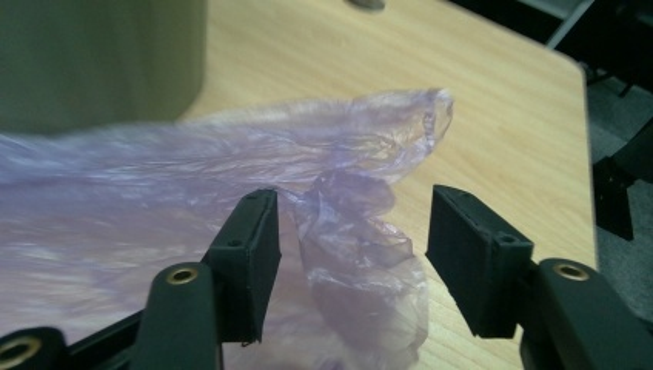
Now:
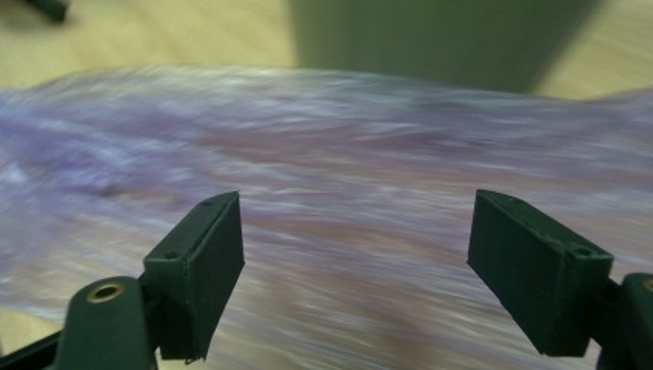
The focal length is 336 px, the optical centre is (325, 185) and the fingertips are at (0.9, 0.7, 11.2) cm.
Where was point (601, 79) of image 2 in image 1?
[250, 83]
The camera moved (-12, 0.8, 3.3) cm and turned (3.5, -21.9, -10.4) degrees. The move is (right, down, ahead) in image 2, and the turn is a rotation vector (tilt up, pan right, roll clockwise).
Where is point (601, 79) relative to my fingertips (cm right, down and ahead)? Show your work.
Same point in image 1: (250, 83)
Lens distortion: small
With the camera's turn undone = (250, 83) rotated by (-3.5, 21.9, 10.4) degrees = (397, 105)
Parallax in x = 397 - 601 = -204 px
Pixels from centre = 397 - 325 = 72 px
Depth = (focal length * move right - pixels from centre * move ahead) / parallax = (336 * (-12) - 72 * 3.3) / (-204) = (-4032 - 237.6) / (-204) = -4269.6 / (-204) = 20.9 cm
Right of the camera = (x - centre x) * depth / focal length = (601 - 325) * 20.9 / 336 = 17.2 cm
Down from the camera = (y - centre y) * depth / focal length = (79 - 185) * 20.9 / 336 = -6.6 cm
From the fingertips = (right, down, depth) - fingertips = (17.2, -6.6, 20.9) - (0.9, 0.7, 11.2) = (16.3, -7.3, 9.7) cm
Between the fingers? no
